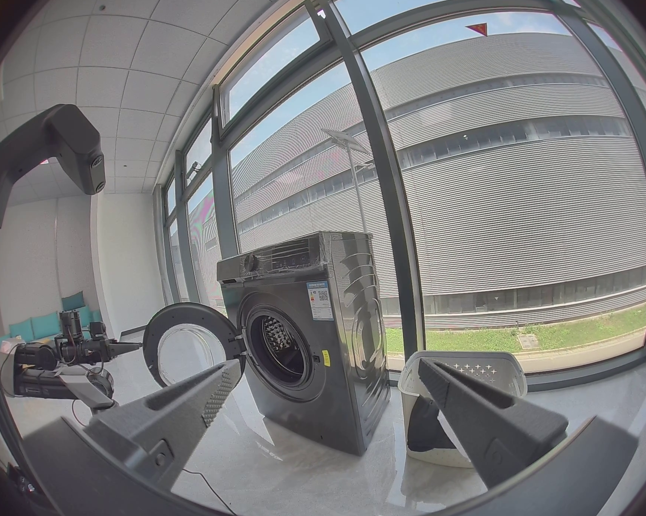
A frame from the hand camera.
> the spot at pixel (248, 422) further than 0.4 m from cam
Yep
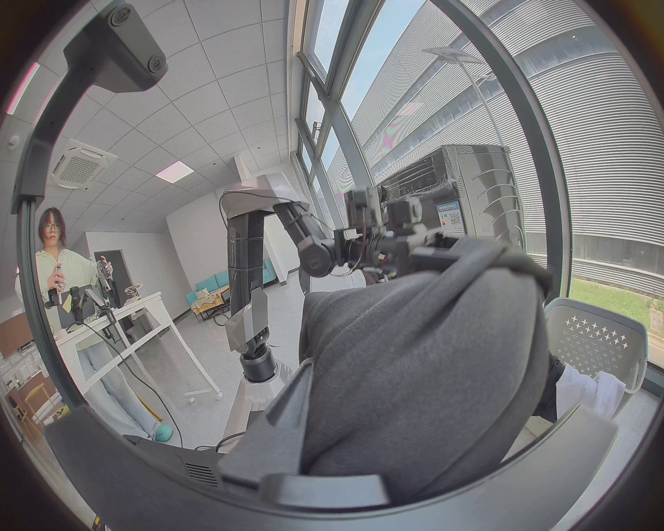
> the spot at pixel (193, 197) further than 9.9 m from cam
Nope
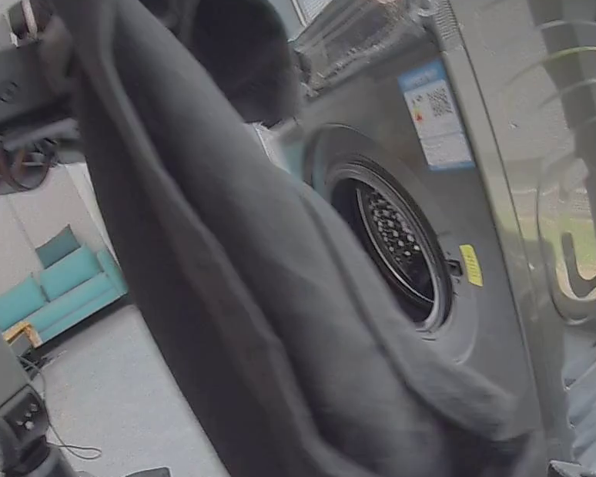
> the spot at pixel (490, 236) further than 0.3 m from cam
Yep
